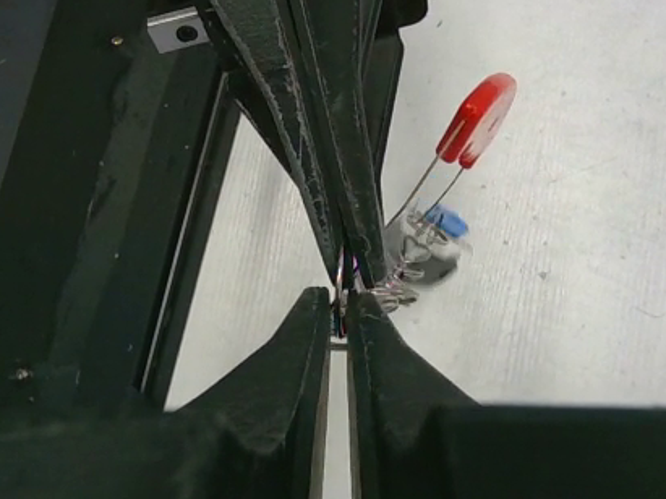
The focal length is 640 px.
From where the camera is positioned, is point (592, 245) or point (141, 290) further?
point (141, 290)

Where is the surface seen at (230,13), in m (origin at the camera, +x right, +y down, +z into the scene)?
(-0.020, -0.046, 0.122)

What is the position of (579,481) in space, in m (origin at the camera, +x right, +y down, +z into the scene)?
(0.012, 0.011, 0.031)

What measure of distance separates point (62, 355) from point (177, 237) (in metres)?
0.111

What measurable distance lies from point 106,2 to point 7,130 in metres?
0.118

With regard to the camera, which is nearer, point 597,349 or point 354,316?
point 354,316

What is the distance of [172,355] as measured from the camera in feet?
1.421

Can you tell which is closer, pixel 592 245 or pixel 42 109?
pixel 592 245

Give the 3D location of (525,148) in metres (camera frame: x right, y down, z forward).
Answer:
(0.128, -0.068, 0.419)

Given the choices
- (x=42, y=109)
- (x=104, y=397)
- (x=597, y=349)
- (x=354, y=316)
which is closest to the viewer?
(x=354, y=316)

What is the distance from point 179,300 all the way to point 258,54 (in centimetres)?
33.3

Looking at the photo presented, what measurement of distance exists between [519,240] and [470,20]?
0.157 metres

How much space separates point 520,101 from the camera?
0.423m

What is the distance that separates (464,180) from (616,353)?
14.6 centimetres

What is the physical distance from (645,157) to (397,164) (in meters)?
0.162

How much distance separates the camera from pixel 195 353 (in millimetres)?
428

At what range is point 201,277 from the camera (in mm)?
434

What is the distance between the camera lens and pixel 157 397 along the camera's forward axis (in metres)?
0.432

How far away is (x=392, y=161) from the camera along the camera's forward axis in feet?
1.405

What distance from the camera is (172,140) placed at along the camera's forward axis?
0.449m

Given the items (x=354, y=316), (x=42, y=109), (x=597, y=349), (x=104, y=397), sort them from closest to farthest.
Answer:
(x=354, y=316)
(x=597, y=349)
(x=104, y=397)
(x=42, y=109)

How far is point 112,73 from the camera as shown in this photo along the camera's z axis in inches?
18.09

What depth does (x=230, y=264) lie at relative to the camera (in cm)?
43.3
